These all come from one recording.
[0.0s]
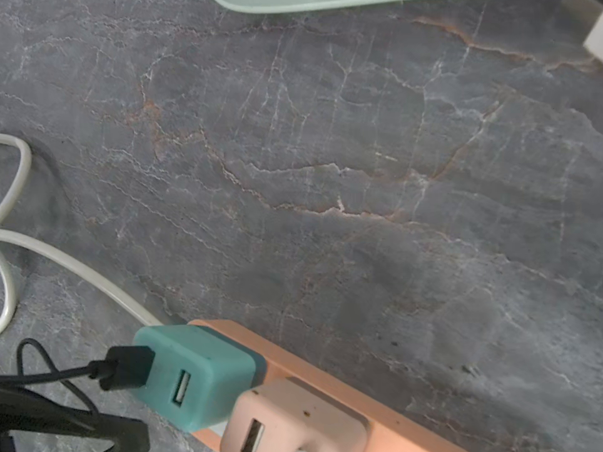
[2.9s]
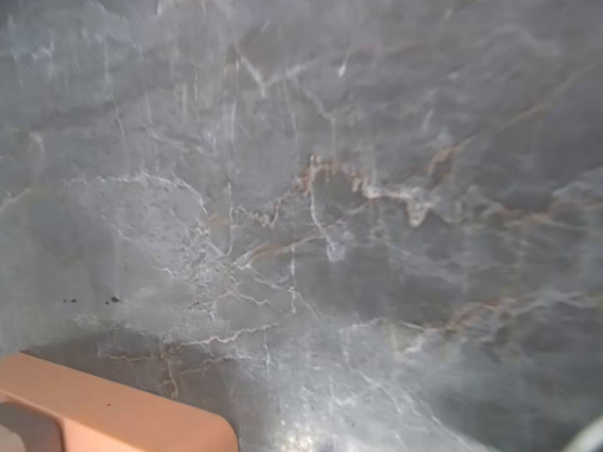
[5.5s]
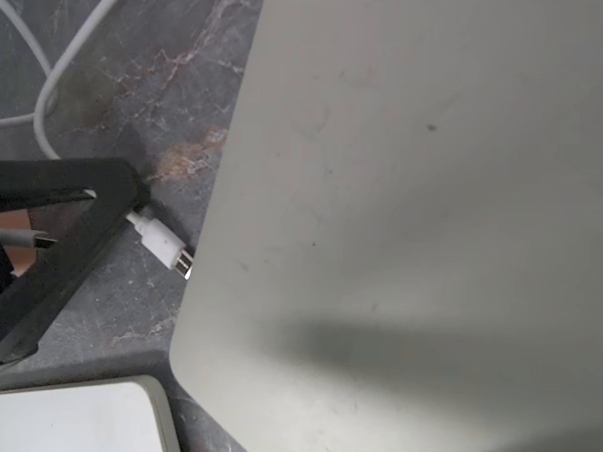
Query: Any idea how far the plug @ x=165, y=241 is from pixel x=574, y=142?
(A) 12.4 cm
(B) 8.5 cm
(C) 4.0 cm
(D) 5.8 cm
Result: A
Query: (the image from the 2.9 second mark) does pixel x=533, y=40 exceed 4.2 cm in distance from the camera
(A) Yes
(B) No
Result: A
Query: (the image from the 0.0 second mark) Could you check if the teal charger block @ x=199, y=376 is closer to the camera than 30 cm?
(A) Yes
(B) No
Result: A
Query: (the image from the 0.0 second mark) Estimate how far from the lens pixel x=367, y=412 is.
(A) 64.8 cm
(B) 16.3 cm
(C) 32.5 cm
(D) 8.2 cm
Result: B
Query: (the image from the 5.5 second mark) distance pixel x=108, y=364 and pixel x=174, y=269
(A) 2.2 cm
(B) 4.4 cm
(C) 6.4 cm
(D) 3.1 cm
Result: C
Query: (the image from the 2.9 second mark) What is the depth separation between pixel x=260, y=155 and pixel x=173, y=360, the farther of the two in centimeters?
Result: 2.2 cm.
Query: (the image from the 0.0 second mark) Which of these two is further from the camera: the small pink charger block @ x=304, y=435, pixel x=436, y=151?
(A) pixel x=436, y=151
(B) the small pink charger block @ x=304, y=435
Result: A
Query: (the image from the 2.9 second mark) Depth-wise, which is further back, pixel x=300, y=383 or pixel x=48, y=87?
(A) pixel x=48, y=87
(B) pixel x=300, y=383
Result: A
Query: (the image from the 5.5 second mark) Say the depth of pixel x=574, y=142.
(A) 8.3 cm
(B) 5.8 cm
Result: A
